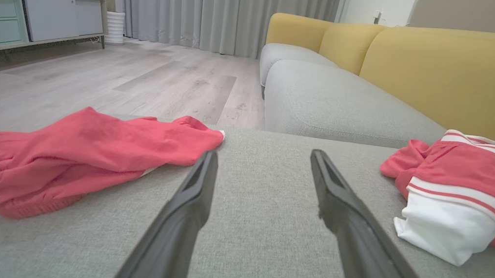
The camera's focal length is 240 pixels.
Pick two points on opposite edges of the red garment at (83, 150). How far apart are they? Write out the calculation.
Real size: about 7.8 cm
Opposite edges: (74, 113), (94, 191)
Size in pixels = sqrt((94 - 74)^2 + (191 - 113)^2) = 81 px
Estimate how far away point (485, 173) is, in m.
0.224
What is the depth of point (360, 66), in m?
1.668
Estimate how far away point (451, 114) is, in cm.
82.2
